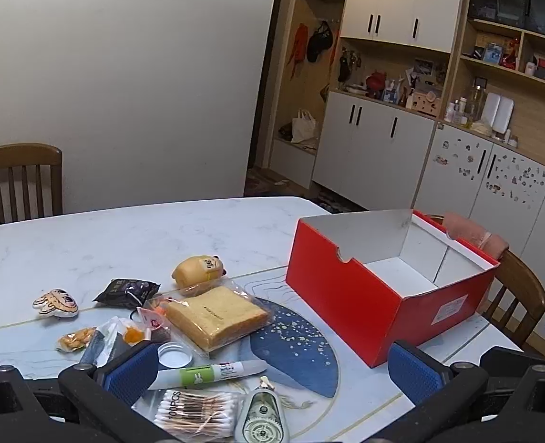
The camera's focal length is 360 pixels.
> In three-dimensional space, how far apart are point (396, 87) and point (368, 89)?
Around 0.25 meters, point to point.
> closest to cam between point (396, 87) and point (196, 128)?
Looks like point (196, 128).
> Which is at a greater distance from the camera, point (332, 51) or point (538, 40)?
My answer is point (332, 51).
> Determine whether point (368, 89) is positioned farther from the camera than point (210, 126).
yes
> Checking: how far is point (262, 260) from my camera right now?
About 0.59 meters from the camera.
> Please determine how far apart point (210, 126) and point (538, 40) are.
1.91 meters or so.
